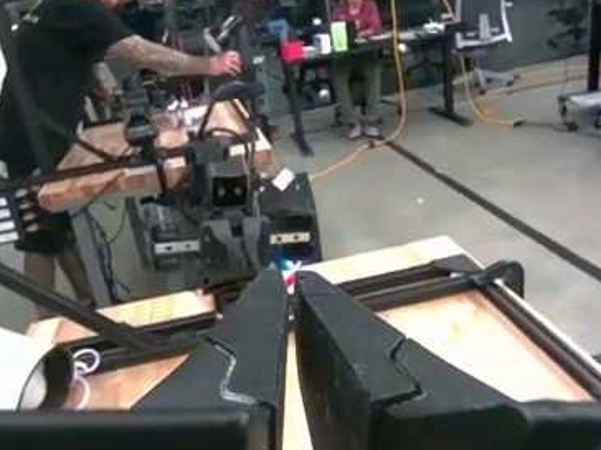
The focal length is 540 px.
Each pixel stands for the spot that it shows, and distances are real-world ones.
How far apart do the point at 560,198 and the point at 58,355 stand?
10.304ft

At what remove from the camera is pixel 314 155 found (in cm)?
459.8

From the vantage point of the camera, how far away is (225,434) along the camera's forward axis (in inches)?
1.36

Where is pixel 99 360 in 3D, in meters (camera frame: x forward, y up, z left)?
(0.761, -0.197, 0.292)

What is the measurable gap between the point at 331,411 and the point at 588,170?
3.885 metres

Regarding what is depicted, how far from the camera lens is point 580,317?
86.07 inches

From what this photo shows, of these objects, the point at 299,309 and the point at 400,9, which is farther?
the point at 400,9

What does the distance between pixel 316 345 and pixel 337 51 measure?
460.8 centimetres

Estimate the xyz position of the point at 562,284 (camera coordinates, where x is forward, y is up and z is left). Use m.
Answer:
(2.416, -0.252, -1.107)

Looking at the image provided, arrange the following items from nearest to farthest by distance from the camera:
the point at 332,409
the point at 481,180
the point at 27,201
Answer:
the point at 332,409 → the point at 27,201 → the point at 481,180

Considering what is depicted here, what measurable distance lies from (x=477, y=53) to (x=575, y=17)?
0.917 meters

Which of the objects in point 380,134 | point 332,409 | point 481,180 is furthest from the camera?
point 380,134

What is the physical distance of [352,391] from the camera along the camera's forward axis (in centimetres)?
7.1

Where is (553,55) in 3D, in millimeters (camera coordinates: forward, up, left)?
(5229, 1596, -2357)

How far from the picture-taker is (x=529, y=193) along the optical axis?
3325 mm

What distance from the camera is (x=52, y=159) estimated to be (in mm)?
1875

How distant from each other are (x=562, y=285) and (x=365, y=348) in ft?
8.475

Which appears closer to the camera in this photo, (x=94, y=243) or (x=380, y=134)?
(x=94, y=243)

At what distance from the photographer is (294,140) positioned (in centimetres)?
499.2

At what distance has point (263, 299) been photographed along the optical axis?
92 mm

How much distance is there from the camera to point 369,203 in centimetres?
350.8

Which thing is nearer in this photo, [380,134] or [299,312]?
[299,312]
